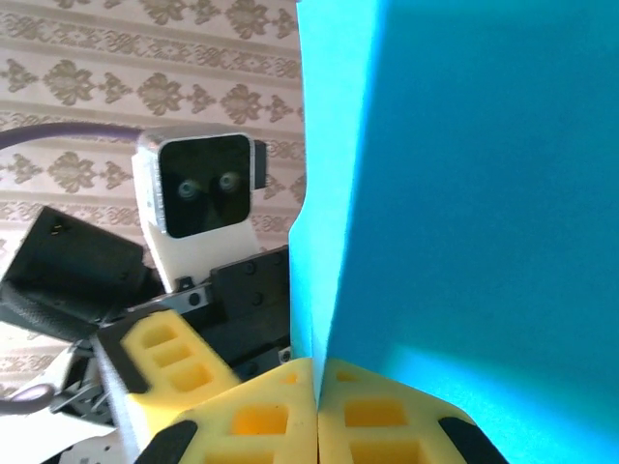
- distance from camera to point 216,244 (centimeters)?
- Close to 17.7 cm.
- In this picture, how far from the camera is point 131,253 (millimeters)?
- 217 mm, roughly.
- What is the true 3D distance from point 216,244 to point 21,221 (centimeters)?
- Estimated: 61.3 cm.
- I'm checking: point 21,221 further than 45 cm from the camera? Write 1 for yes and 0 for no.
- 1
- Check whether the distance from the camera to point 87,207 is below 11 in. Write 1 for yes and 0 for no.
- 0
